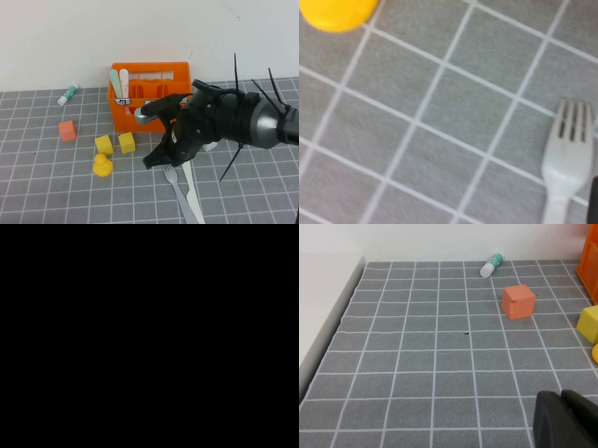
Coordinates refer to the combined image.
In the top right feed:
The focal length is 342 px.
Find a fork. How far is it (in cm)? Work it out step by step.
Position in the image: (569, 148)
Endpoints: (542, 166), (590, 174)
Size in the image = sqrt((590 - 542)^2 + (174 - 166)^2) = 49 px
True size: about 2.9 cm
Distance from the camera = focal length * true size / size in the image = 342 * 2.9 / 49 = 20.2 cm
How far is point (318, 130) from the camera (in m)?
0.205
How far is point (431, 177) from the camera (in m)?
0.206
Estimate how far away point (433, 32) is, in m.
0.202
